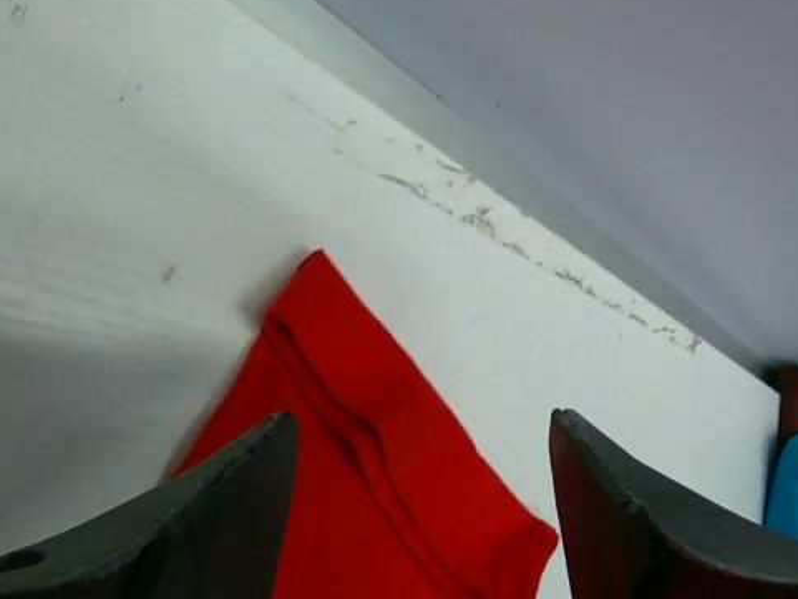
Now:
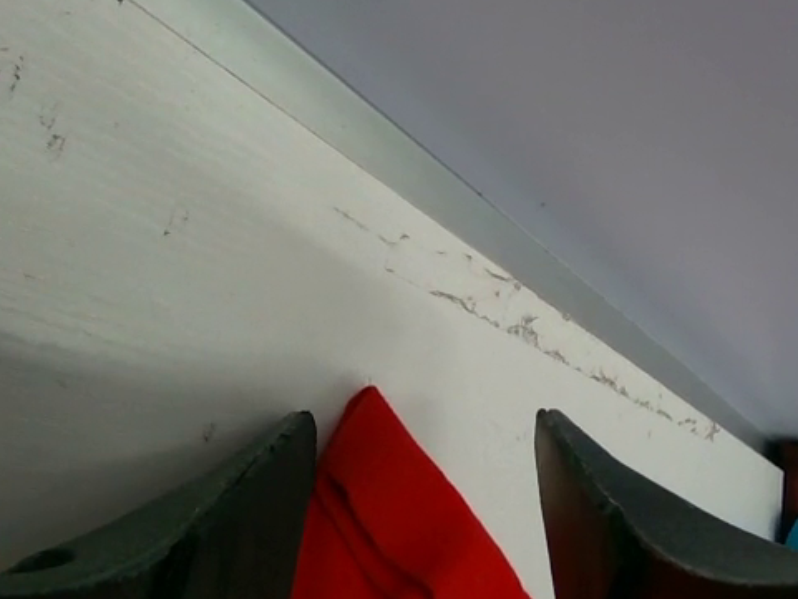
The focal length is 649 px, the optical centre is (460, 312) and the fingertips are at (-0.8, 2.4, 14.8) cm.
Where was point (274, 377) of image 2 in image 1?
[227, 232]
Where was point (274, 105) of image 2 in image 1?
out of view
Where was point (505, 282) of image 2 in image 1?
[458, 174]
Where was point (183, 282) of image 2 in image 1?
[138, 142]
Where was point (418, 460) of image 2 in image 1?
[366, 320]
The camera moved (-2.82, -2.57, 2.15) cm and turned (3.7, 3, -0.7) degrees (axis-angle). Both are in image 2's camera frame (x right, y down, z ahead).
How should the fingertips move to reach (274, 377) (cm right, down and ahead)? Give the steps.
In image 1: (227, 232)
Lens distortion: small
With the camera's turn undone = (227, 232) rotated by (-3.7, -3, 0.7) degrees = (190, 270)
Parallax in y = 270 - 377 = -107 px
Pixels from centre = 270 - 312 = -42 px
Depth = (focal length * move down - pixels from centre * move ahead) / parallax = (649 * (-2.57) - (-42) * 2.15) / (-107) = (-1667.93 - (-90.3)) / (-107) = -1577.63 / (-107) = 14.7 cm
Right of the camera = (x - centre x) * depth / focal length = (274 - 460) * 14.7 / 649 = -4.2 cm
Down from the camera = (y - centre y) * depth / focal length = (377 - 312) * 14.7 / 649 = 1.5 cm
From the fingertips = (right, down, depth) - fingertips = (-4.2, 1.5, 14.7) - (-0.8, 2.4, 14.8) = (-3.4, -0.9, -0.1) cm
Is that point where the fingertips would close? maybe
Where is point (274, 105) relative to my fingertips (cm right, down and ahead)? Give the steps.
In image 1: out of view, so can't triangulate
Estimated depth ~ 14.7 cm
Right of the camera = (x - centre x) * depth / focal length = (274 - 460) * 14.7 / 649 = -4.2 cm
Down from the camera = (y - centre y) * depth / focal length = (105 - 312) * 14.7 / 649 = -4.7 cm
From the fingertips = (right, down, depth) - fingertips = (-4.2, -4.7, 14.7) - (-0.8, 2.4, 14.8) = (-3.4, -7.1, -0.1) cm
Is that point where the fingertips would close? no
